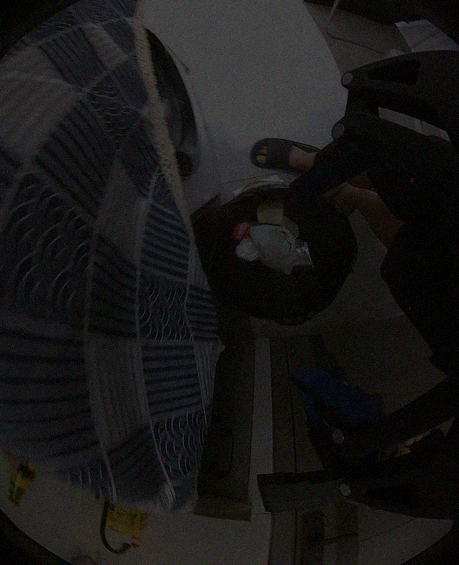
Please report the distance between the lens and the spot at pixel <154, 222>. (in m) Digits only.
0.224

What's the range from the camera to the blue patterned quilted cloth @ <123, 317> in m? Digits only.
0.162

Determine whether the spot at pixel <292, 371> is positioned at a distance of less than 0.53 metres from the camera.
Nope.

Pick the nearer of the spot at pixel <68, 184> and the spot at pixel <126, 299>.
spot at pixel <68, 184>

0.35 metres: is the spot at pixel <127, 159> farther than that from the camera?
Nope.

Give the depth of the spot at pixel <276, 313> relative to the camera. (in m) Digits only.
0.397

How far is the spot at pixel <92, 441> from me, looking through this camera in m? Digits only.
0.083

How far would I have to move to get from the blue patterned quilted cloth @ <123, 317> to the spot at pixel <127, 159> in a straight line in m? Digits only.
0.149

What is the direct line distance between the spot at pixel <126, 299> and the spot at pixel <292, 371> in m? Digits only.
0.903

